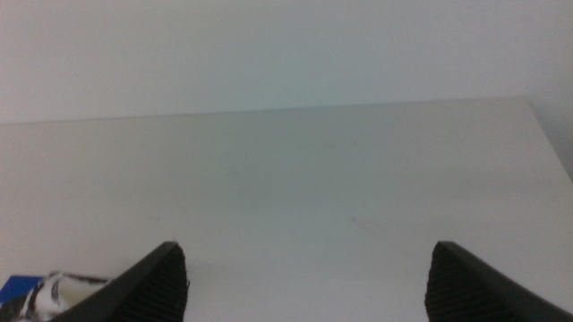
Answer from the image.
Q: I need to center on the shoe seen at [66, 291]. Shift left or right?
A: Confirmed: left.
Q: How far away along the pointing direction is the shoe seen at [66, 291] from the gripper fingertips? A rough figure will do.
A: Approx. 21 cm.
